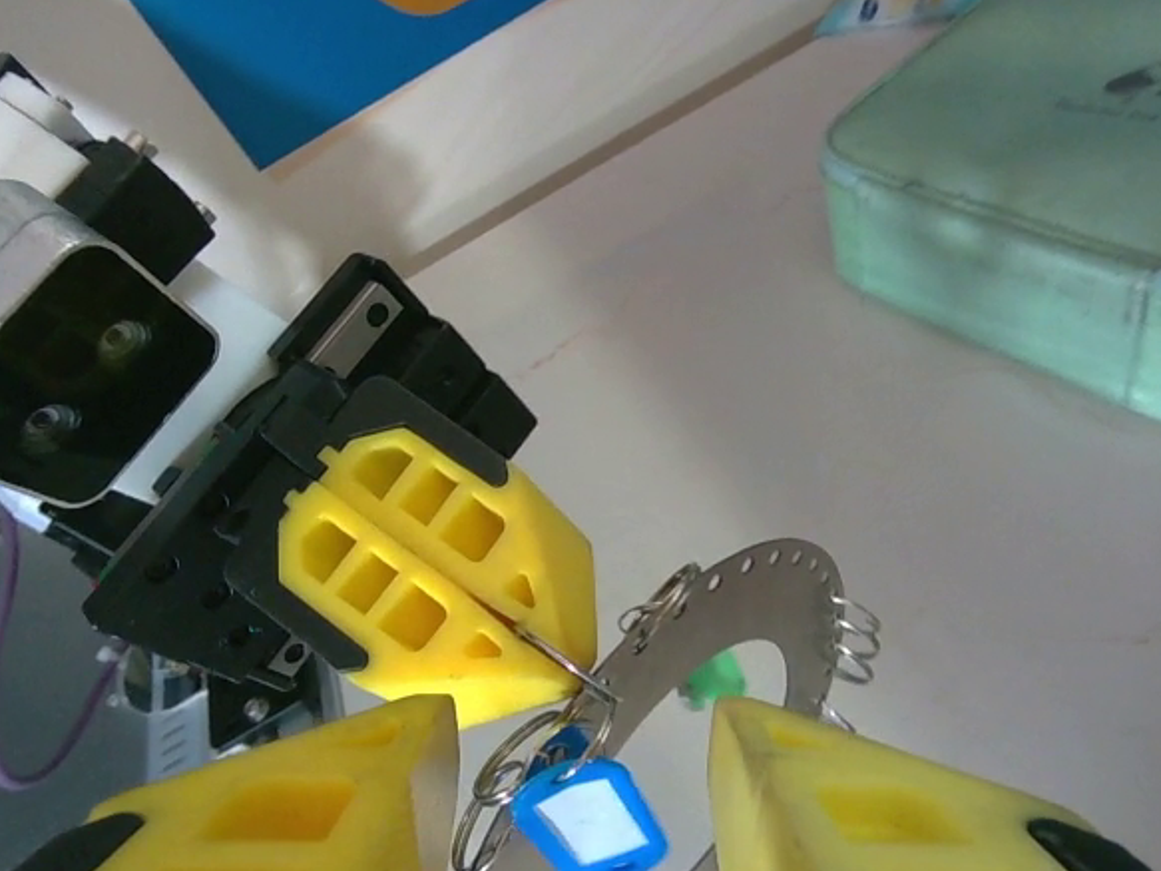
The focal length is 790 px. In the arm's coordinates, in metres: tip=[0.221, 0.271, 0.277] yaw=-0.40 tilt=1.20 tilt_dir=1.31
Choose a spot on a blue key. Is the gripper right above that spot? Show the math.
Blue key: pixel (584, 824)
Spot straight below the gripper: below the image
Gap right in the image ≈ -0.019 m
Gap up in the image ≈ 0.005 m
Image right, in the arm's axes = (cos(yaw), sin(yaw)) = (cos(-0.40), sin(-0.40)) = (0.921, -0.389)
Image up, in the arm's axes = (-sin(yaw), cos(yaw)) = (0.389, 0.921)
Move = gap right × image right + gap up × image up = -0.019 × (0.921, -0.389) + 0.005 × (0.389, 0.921) = (-0.016, 0.012) m
New position = tip + move = (0.221, 0.271) + (-0.016, 0.012) = (0.205, 0.283) m
Distance to move = √((-0.016)² + 0.012²) = 0.02000 m
Lined up (within 0.02 m)? 0.02000 ≥ 0.02, so no
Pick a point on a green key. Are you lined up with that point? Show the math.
Green key: pixel (717, 676)
Spot straight below the gripper: below the image
Gap right in the image ≈ 0.004 m
Gap up in the image ≈ 0.040 m
Image right, in the arm's axes = (cos(yaw), sin(yaw)) = (cos(-0.40), sin(-0.40)) = (0.921, -0.389)
Image up, in the arm's axes = (-sin(yaw), cos(yaw)) = (0.389, 0.921)
Move = gap right × image right + gap up × image up = 0.004 × (0.921, -0.389) + 0.040 × (0.389, 0.921) = (0.019, 0.035) m
New position = tip + move = (0.221, 0.271) + (0.019, 0.035) = (0.240, 0.306) m
Distance to move = √(0.019² + 0.035²) = 0.040 m
Lined up (within 0.02 m)? 0.040 ≥ 0.02, so no
